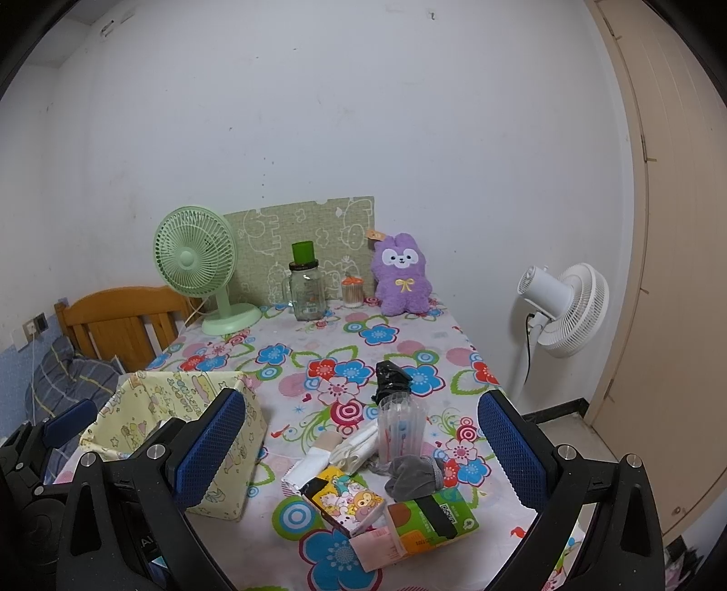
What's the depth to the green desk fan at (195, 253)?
About 519 millimeters.

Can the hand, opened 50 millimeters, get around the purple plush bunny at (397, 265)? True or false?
false

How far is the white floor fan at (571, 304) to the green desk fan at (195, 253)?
Estimated: 943 millimeters.

